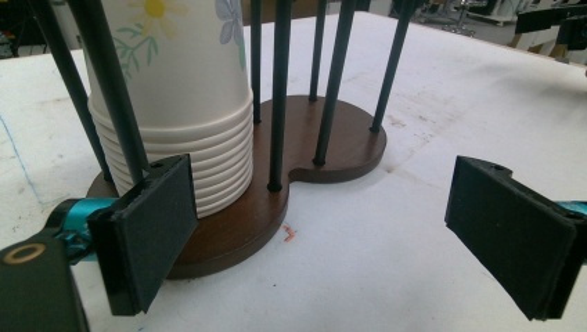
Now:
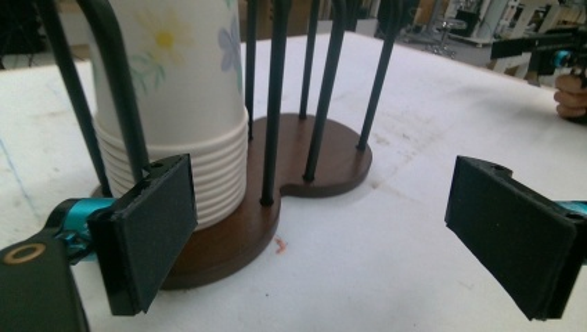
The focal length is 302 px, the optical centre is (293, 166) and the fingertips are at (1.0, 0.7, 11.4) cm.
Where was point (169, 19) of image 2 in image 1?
out of view
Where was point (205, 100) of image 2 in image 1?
[204, 77]
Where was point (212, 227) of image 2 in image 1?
[217, 214]
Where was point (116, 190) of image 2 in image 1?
[117, 176]
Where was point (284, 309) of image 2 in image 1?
[292, 300]
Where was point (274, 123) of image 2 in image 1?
[281, 106]
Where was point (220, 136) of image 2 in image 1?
[223, 117]
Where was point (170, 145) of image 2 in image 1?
[169, 127]
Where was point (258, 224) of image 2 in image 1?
[265, 211]
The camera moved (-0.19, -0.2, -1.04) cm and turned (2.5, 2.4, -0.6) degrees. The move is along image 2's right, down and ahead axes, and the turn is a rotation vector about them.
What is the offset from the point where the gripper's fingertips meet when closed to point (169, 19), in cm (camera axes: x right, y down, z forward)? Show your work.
Match in image 1: out of view, so can't triangulate
Estimated depth ≈ 10.4 cm
Right of the camera = (x − centre x) × depth ÷ focal length = (169 − 293) × 10.4 ÷ 302 = -4.3 cm
Down from the camera = (y − centre y) × depth ÷ focal length = (19 − 166) × 10.4 ÷ 302 = -5.1 cm
Offset = (right, down, depth) − fingertips = (-4.3, -5.1, 10.4) − (1.0, 0.7, 11.4) = (-5.3, -5.8, -1.0) cm
Would the fingertips close on that exact spot? no
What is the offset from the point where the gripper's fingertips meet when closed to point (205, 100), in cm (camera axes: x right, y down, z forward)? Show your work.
Match in image 1: (204, 77)
Lens distortion: small
Without the rotation = (204, 77) rotated by (-2.5, -2.4, 0.6) degrees = (192, 89)
Parallax in x = 192 − 205 = -13 px
Pixels from centre = 192 − 293 = -101 px
Depth = (focal length × move right − pixels from centre × move ahead) ÷ parallax = (302 × (-0.19) − (-101) × (-1.04)) ÷ (-13) = (-57.38 − 105.04) ÷ (-13) = -162.42 ÷ (-13) = 12.5 cm
Right of the camera = (x − centre x) × depth ÷ focal length = (205 − 293) × 12.5 ÷ 302 = -3.6 cm
Down from the camera = (y − centre y) × depth ÷ focal length = (100 − 166) × 12.5 ÷ 302 = -2.7 cm
Offset = (right, down, depth) − fingertips = (-3.6, -2.7, 12.5) − (1.0, 0.7, 11.4) = (-4.6, -3.4, 1.1) cm
Would the fingertips close on that exact spot? no
